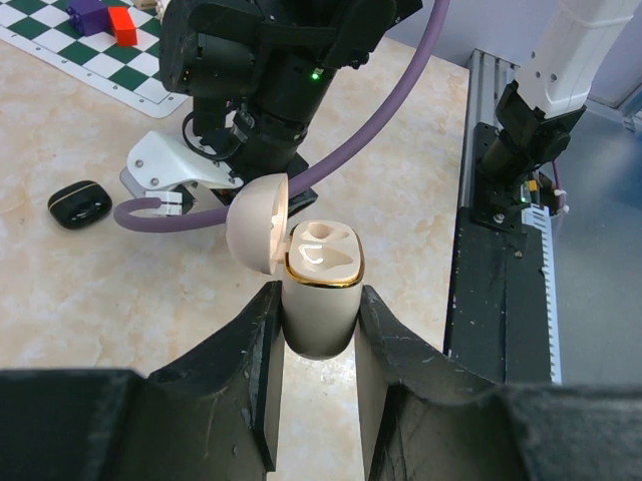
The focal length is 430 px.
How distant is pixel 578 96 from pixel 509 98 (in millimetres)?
73

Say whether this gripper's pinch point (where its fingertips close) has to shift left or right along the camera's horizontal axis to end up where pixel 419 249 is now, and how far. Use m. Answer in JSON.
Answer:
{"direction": "right", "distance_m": 0.118}

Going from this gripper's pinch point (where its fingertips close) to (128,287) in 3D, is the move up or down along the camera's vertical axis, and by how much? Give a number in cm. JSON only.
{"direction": "down", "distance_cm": 2.5}

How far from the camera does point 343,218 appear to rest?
0.510m

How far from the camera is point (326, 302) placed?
11.5 centimetres

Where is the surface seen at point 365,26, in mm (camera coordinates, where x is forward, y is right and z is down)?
(260, 27, -129)

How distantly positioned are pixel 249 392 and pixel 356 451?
13.47 inches

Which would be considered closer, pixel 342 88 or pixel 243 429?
pixel 243 429

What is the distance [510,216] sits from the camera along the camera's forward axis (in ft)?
1.860

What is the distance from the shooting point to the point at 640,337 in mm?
519

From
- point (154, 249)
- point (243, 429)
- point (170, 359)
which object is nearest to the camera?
point (243, 429)

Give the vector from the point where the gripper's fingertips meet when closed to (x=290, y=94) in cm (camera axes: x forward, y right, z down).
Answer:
(15.9, -2.1, -12.3)

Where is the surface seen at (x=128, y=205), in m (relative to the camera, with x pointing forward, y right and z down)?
(0.304, -0.136, -0.024)

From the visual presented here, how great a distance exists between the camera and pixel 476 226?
21.68 inches

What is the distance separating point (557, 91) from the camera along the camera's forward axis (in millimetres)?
445

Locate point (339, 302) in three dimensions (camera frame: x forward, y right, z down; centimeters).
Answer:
(11.6, 0.5, 1.6)

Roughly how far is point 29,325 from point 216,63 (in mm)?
279

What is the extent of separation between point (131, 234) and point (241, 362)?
396 millimetres

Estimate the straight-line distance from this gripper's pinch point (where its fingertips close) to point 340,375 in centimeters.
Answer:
28.2

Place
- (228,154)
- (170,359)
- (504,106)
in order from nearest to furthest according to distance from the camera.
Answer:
(228,154) → (170,359) → (504,106)

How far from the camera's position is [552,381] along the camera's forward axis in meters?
0.452

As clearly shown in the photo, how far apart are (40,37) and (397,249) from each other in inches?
20.72

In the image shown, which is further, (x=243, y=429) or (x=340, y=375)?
(x=340, y=375)

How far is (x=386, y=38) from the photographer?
746mm

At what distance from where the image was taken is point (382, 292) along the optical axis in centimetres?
47.0

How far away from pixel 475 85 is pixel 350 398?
571 millimetres

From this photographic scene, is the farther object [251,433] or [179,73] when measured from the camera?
[179,73]
